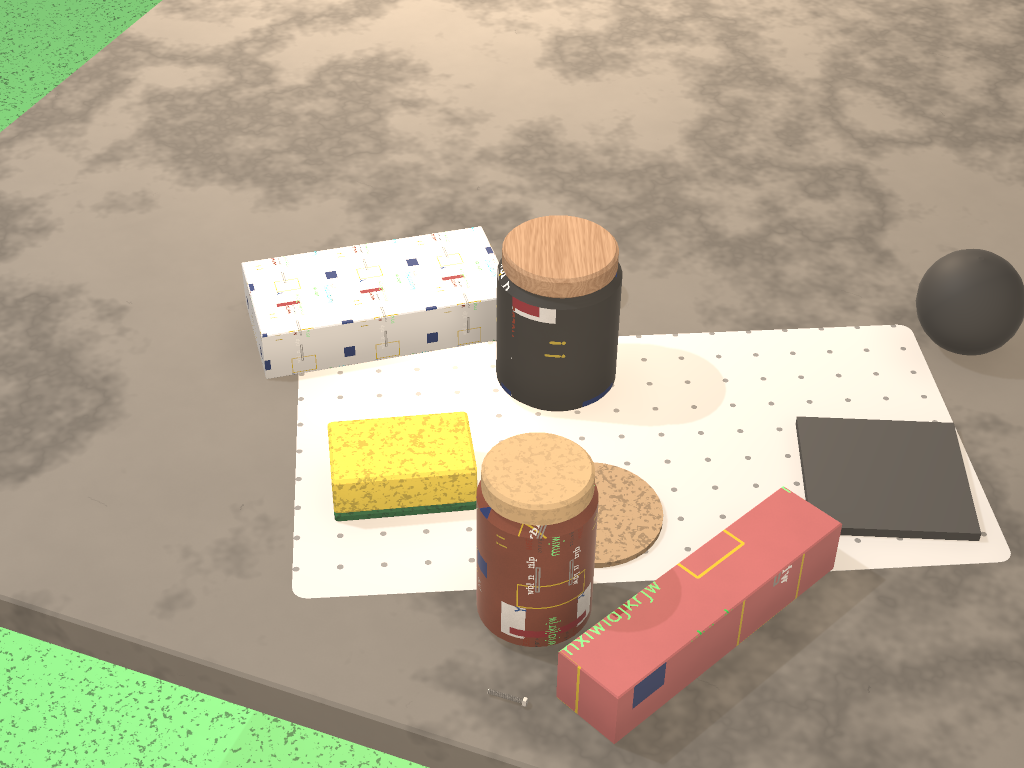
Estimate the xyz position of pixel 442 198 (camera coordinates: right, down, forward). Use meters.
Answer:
(-0.054, -0.144, 1.246)

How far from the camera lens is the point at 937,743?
849 mm

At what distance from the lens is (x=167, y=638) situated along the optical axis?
2.948ft

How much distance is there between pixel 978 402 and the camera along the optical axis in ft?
3.493

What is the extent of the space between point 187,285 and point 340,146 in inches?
8.42

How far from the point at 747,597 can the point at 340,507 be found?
250mm

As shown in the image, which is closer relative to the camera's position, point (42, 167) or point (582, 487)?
point (582, 487)

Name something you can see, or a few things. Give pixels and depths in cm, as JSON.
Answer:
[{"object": "ball", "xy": [970, 302], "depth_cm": 105.4}, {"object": "box", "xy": [372, 301], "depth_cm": 108.1}]

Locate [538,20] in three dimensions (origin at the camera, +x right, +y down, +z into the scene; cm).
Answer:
(2.4, -33.4, 147.7)

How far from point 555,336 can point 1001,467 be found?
29.4 cm

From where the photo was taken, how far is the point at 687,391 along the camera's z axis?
3.508 ft

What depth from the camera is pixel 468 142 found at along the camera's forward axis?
4.299 ft

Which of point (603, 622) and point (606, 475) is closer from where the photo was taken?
point (603, 622)

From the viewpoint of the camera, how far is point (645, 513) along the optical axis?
0.974 meters

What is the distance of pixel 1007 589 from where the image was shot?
3.067ft

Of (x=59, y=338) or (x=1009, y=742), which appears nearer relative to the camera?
(x=1009, y=742)

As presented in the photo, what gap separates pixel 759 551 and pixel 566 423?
18.8 cm

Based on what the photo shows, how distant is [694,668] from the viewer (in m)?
0.871
